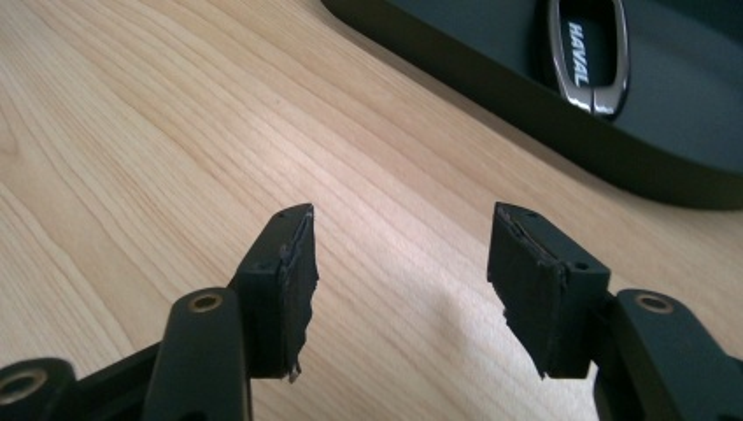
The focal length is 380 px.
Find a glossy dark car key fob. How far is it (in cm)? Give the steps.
Pixel: (586, 51)
Edges: (545, 58), (628, 58)
Size in pixels = 628 − 545 = 83 px
Physical size ≈ 3.6 cm
Depth = focal length × physical size / size in pixels = 380 × 3.6 / 83 = 16.5 cm
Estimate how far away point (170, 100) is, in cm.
19.6
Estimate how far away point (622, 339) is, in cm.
6.3
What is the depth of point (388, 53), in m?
0.20
